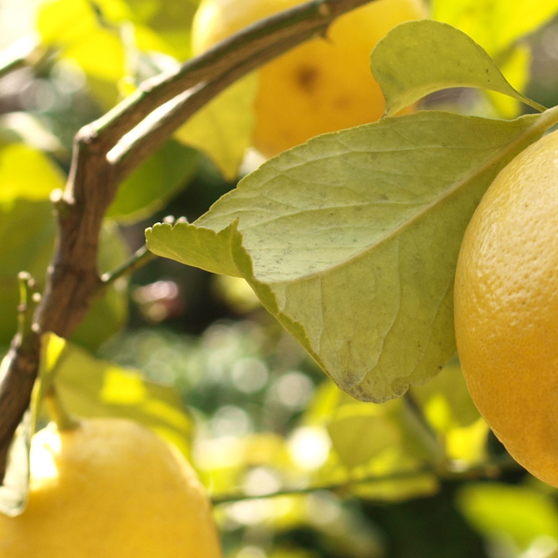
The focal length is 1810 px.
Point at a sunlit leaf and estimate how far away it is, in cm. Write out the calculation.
Position in the image: (432, 64)
Endpoints: (371, 58), (536, 105)
Size in the image = sqrt((536 - 371)**2 + (105 - 58)**2) = 172 px
Actual size ~ 3.5 cm
Distance from the camera = focal length * actual size / size in the image = 1810 * 3.5 / 172 = 36.8 cm
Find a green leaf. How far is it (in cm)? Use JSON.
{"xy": [362, 238], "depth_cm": 34.9}
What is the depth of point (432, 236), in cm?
36.4
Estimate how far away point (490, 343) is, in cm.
35.0
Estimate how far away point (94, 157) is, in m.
0.425
